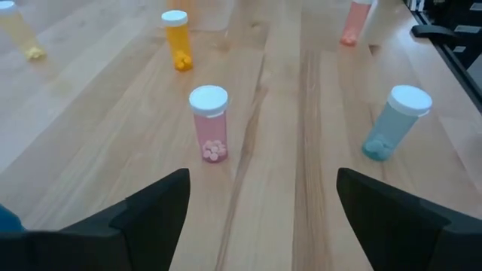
Tell me how wide the small pinkish white-capped pill bottle located at column 208, row 97 is.
=> 21 mm
What is the direct line distance between the small pinkish white-capped pill bottle located at column 208, row 97 and the round white cap located at column 409, row 100?
=> 138 mm
